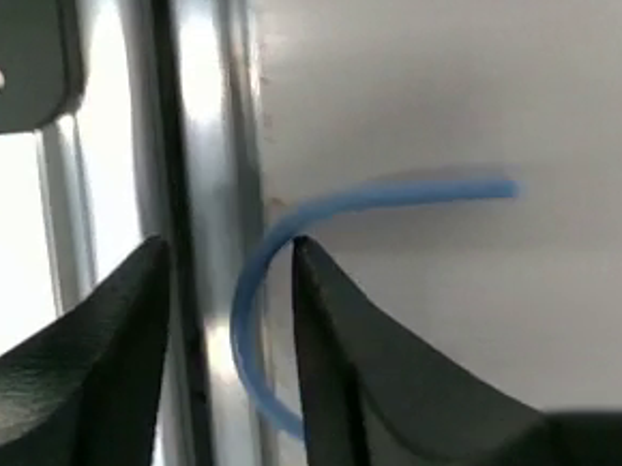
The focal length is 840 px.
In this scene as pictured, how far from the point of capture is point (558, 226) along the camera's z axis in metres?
0.155

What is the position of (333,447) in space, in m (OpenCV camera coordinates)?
(0.002, 0.021, 0.087)

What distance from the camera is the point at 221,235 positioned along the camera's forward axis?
159 millimetres

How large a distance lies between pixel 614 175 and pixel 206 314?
0.259 feet

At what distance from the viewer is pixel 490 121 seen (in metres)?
0.151

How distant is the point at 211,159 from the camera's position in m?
0.157

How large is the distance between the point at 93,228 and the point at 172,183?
0.056ft

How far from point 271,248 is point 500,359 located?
4.7 cm

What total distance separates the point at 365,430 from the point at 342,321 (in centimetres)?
3.3

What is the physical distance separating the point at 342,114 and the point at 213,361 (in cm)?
5.4

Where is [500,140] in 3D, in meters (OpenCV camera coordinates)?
(0.033, -0.017, 0.151)

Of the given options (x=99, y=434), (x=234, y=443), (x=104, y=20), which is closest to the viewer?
(x=99, y=434)

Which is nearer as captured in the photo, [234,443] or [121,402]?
[121,402]

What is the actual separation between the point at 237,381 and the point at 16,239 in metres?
0.050

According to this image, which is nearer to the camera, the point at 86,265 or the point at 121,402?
the point at 121,402

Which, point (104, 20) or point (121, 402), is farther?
point (104, 20)

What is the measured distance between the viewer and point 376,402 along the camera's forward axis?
0.263 feet

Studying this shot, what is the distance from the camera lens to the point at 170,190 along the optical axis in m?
0.160

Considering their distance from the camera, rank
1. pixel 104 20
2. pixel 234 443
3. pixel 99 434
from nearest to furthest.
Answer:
pixel 99 434
pixel 104 20
pixel 234 443

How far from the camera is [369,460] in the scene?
65mm

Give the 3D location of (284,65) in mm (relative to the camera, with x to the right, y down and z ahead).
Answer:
(-5, -30, 148)

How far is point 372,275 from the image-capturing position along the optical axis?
0.157 meters

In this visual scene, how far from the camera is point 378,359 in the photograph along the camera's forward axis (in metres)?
0.094
